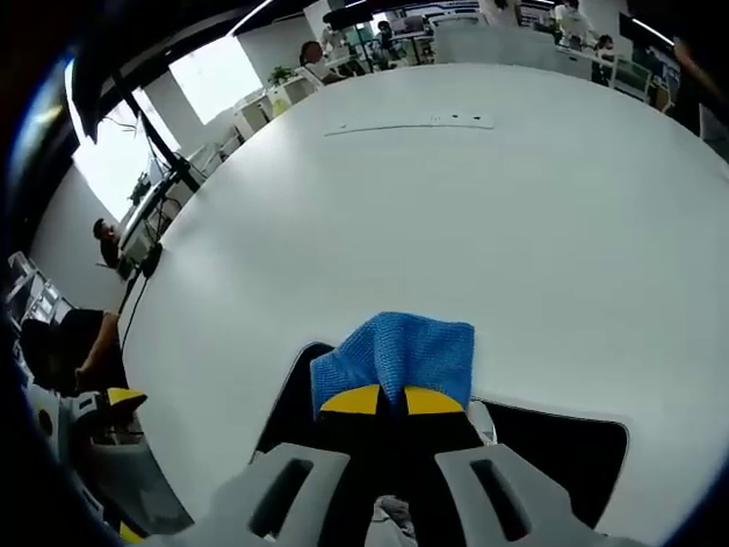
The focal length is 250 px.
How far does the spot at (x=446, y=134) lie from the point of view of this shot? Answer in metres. 0.271 m
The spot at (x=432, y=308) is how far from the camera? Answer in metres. 0.154 m
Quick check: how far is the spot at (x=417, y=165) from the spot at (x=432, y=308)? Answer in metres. 0.170 m
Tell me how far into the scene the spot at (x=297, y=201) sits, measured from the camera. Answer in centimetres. 28.3 cm
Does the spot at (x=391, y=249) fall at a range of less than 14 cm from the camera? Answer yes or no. No
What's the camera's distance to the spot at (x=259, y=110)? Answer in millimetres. 3774 mm
